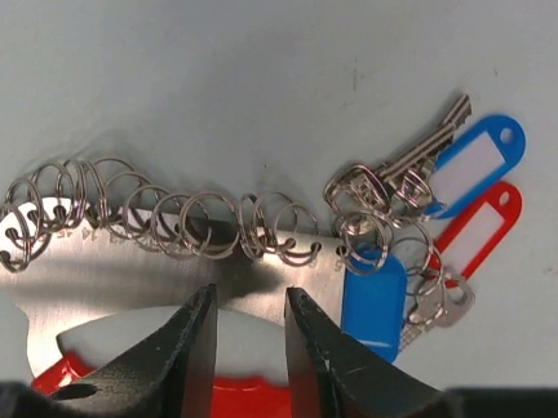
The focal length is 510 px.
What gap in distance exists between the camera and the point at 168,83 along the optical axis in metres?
0.173

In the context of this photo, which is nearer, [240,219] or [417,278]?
[240,219]

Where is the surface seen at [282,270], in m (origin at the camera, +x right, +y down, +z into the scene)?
(0.001, 0.024, 0.192)

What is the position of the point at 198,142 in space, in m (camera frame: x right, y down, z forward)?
(-0.029, -0.023, 0.179)

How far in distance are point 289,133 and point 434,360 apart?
119 millimetres

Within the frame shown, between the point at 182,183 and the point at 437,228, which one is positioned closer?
the point at 182,183

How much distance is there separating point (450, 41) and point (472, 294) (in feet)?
0.337

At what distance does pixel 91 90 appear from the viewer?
168mm

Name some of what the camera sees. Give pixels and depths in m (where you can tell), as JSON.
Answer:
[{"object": "keyring", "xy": [132, 270]}, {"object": "keys", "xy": [474, 167], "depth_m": 0.203}]

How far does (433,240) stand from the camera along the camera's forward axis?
20.9 centimetres

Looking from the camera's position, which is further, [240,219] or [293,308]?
[240,219]

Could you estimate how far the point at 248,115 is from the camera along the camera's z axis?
182 millimetres

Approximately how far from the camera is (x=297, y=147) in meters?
0.188

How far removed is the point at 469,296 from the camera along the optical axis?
217 millimetres

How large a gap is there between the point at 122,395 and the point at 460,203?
0.165m

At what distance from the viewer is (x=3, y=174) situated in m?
0.166

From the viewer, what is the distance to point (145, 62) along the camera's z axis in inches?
6.69

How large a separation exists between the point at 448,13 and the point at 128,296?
0.516 feet
